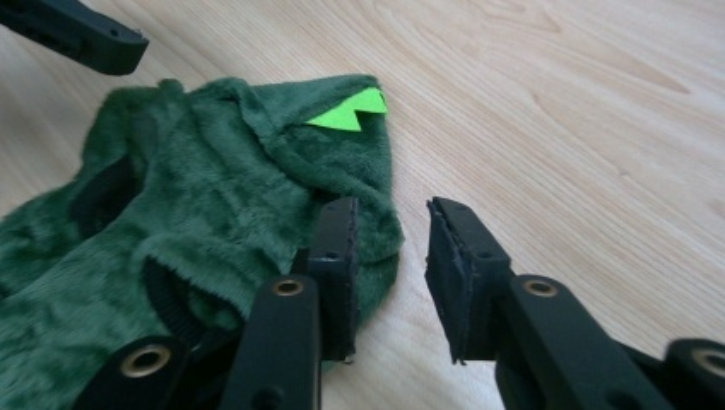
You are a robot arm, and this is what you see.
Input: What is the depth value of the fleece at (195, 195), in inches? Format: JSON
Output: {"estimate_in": 6.4}
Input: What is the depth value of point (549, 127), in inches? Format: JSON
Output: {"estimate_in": 7.2}
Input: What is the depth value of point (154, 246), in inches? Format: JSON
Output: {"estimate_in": 5.3}
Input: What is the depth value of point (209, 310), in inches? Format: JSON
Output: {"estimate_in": 4.9}
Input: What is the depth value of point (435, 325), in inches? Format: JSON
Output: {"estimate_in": 5.8}
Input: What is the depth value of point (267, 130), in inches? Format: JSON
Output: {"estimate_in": 6.8}
